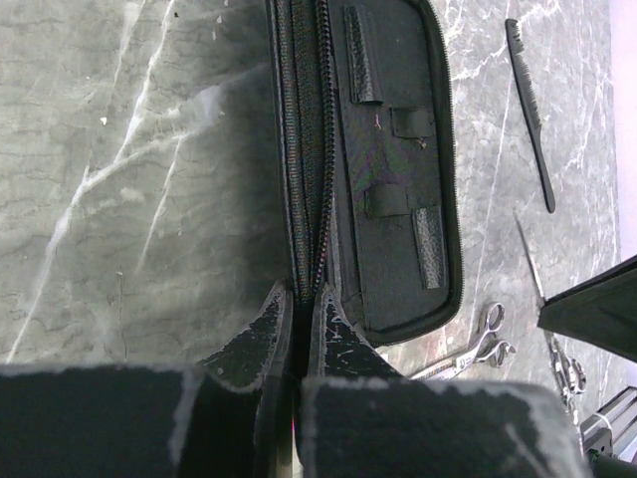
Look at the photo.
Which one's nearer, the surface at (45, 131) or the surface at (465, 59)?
the surface at (45, 131)

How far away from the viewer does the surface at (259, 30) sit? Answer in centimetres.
~21.4 centimetres

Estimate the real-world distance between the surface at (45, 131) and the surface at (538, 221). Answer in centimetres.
~43.7 centimetres

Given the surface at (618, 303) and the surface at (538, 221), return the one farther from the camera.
the surface at (538, 221)

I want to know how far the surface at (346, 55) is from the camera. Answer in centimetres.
~24.1 centimetres

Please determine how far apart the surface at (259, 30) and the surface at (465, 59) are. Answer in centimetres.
~21.2 centimetres

